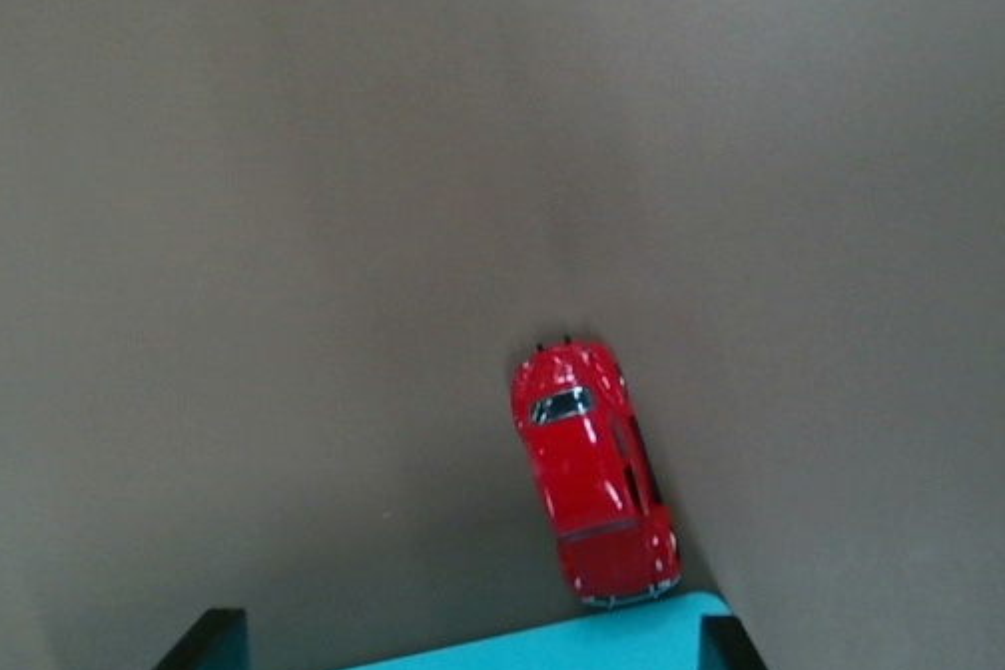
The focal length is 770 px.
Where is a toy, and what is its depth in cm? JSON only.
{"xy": [593, 479], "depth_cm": 25.7}
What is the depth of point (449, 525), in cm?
30.0
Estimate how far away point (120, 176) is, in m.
0.29
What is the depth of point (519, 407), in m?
0.27
